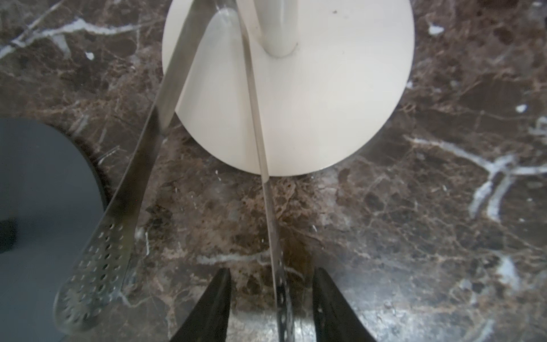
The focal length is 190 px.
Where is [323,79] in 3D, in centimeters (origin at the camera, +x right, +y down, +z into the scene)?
(2.8, -4.6, 10.3)

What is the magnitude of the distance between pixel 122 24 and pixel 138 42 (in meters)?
0.016

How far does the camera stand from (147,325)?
0.111 m

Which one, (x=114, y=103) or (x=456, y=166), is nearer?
(x=456, y=166)

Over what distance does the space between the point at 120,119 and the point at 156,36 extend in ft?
0.175

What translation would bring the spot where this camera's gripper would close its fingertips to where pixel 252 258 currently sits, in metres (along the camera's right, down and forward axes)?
(-0.010, -0.005, 0.011)

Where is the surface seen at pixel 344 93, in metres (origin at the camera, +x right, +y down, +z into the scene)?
(0.039, -0.039, 0.102)

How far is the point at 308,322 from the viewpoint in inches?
4.00

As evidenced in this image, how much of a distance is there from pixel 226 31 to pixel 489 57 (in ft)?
0.462

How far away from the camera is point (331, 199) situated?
10.4 cm

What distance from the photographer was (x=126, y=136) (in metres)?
0.118

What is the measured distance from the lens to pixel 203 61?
4.34 inches

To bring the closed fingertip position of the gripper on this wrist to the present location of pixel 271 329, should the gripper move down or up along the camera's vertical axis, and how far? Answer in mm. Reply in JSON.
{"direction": "down", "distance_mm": 30}

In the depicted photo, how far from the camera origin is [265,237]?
0.349ft

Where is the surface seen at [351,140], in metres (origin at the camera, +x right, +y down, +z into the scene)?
(0.043, -0.015, 0.101)

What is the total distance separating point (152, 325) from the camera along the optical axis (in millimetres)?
111

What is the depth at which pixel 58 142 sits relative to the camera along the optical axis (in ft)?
0.384

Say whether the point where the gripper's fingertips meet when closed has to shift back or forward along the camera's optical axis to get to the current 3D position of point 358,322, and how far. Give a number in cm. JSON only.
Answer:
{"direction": "back", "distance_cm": 3.2}

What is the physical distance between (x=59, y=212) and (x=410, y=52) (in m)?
0.217

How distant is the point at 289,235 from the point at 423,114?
9.3 centimetres

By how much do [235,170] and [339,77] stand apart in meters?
0.074

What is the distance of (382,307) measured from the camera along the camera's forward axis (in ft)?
0.322

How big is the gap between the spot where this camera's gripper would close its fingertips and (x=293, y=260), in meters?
0.016

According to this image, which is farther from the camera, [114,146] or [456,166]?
[114,146]
